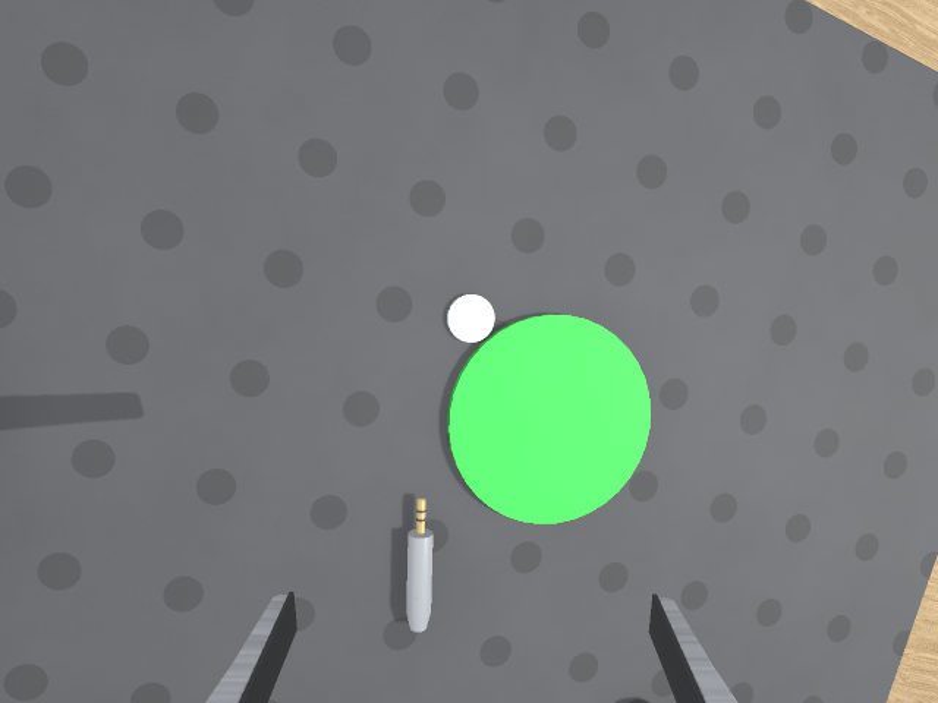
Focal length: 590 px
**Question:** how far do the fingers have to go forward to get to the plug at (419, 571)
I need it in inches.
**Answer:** 4.1

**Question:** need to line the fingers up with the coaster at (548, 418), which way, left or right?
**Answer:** right

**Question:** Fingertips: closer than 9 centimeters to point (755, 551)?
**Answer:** no

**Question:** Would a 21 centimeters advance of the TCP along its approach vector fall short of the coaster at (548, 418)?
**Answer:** no

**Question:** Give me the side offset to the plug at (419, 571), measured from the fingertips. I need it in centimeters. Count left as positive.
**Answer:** 2.1

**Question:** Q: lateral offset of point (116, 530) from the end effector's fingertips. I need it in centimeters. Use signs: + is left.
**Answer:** 12.8

